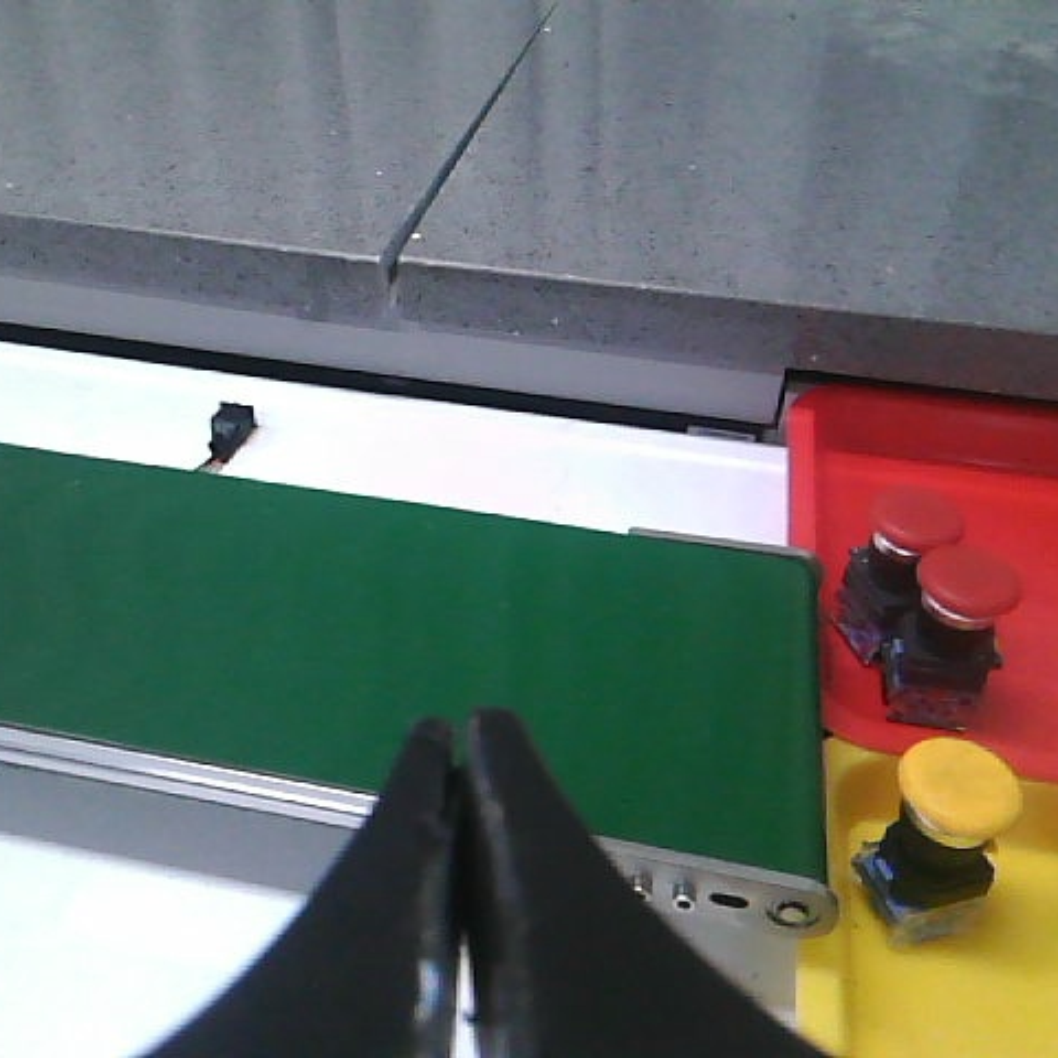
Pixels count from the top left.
Input: How far back from the lens is the yellow tray?
(A) 37.6 cm
(B) 379.2 cm
(C) 175.5 cm
(D) 81.2 cm
Output: A
Input: Tell me the width of the yellow button at (959, 787) in the real world.
(A) 0.6 cm
(B) 1.1 cm
(C) 2.0 cm
(D) 3.6 cm
Output: D
Input: For my depth test, please say which of the red button at (915, 519) and the yellow button at (959, 787) is the farther object.
(A) the red button
(B) the yellow button
Output: A
